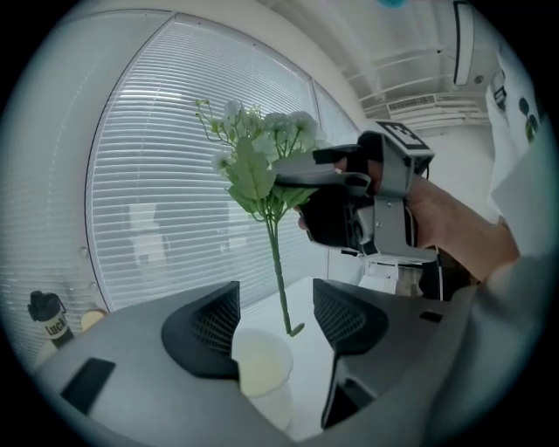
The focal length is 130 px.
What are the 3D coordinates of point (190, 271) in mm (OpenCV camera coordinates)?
(-281, 161, 362)

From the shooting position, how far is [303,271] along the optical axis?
699mm

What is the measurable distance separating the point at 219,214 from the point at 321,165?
39.5 centimetres

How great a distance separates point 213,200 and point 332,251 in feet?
2.641

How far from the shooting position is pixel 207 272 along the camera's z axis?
1.301 ft

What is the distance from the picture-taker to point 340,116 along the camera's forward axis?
103.9 cm

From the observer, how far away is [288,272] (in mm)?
629

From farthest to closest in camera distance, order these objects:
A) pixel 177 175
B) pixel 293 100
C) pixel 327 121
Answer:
1. pixel 327 121
2. pixel 293 100
3. pixel 177 175

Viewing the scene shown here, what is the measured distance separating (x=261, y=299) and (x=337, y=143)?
1214mm

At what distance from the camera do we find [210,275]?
40.2 cm

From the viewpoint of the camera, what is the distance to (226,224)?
44.0cm

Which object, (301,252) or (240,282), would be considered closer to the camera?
(240,282)

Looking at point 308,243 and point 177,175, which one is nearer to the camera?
point 177,175

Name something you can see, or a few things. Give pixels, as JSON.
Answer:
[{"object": "long green stem", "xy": [278, 262]}, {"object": "vase", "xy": [260, 366]}]

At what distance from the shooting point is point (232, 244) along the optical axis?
1.495 ft

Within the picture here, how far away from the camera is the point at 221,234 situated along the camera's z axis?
429 millimetres

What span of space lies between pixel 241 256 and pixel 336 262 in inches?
29.61

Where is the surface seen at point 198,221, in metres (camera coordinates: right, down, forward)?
(-0.253, -0.002, 0.380)
